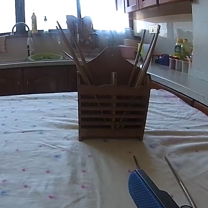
If you measured straight from the white floral cloth at (x=29, y=161) to the surface at (x=7, y=159) with a ruler, what would you get? In inches, please. About 1.5in
Need depth of the slatted wooden utensil holder at (x=112, y=112) from the camera. In inches, please. About 14.6in
Distance from camera to the white floral cloth at (x=29, y=161): does it exceed 9in? Return a boolean. True
How far is the surface at (x=180, y=23) located from the slatted wooden utensil holder at (x=112, y=112)? In inches, please. About 54.8in
The surface at (x=180, y=23) vs the surface at (x=7, y=159), which is nearer the lens? The surface at (x=7, y=159)
Please report the distance between the lens and the surface at (x=9, y=67). In inches, please. About 49.6in
From the surface at (x=18, y=130), how far is the surface at (x=9, y=67)? In inches, please. About 41.8in
